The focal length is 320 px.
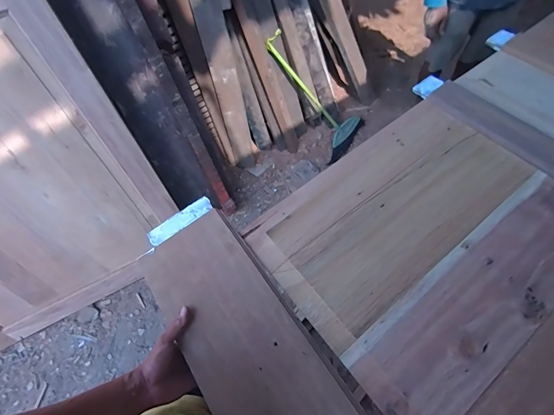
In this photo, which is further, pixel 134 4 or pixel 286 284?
pixel 134 4

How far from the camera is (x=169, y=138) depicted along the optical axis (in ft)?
4.325

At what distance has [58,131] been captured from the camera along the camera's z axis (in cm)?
103.5

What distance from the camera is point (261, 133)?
5.656ft

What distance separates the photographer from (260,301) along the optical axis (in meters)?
0.573

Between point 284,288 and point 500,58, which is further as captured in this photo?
point 500,58

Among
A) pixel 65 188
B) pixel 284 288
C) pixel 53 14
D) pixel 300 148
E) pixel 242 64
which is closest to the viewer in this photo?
pixel 284 288

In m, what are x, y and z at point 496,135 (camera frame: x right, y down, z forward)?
(0.516, -0.170, 0.742)

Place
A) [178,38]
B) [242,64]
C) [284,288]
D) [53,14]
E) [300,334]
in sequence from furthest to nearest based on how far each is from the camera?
[242,64]
[178,38]
[53,14]
[284,288]
[300,334]

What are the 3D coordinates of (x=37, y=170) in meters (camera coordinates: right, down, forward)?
(-0.810, -0.127, 1.067)

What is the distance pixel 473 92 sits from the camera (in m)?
0.817

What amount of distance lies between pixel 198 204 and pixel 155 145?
745 millimetres

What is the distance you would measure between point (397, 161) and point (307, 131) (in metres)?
1.169

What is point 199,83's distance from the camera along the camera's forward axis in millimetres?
1440

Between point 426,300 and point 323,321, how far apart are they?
18.8 cm

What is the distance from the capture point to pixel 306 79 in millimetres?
1564

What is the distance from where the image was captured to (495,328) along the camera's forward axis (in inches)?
21.11

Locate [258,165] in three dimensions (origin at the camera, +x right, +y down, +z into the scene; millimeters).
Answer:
(-102, -233, 1770)

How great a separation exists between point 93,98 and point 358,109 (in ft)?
4.742

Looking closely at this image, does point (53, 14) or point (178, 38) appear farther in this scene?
point (178, 38)

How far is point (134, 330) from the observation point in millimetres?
1394

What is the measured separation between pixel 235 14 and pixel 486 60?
91.9 cm

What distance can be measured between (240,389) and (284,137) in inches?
58.00
